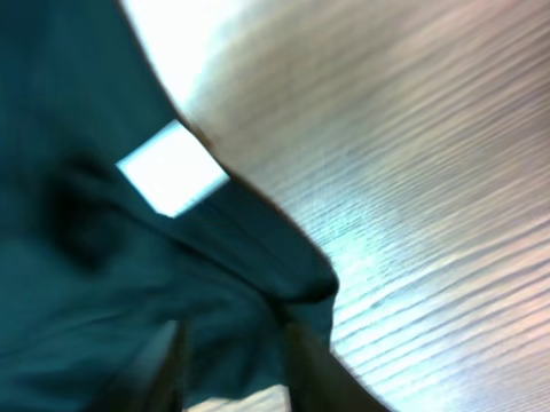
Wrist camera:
Relative to the camera, the spot at x=25, y=260 sits at a depth of 15.7 cm.
The distance between the lens and the spot at x=36, y=385 is 19.1 cm.
The scene depth at the spot at x=252, y=252 is 16.9 cm.
Between the spot at x=474, y=301 and the spot at x=32, y=278, the one more in the foreground is the spot at x=32, y=278.
The direct distance between the spot at x=474, y=301 and the spot at x=36, y=385 works out to 23.8 cm.
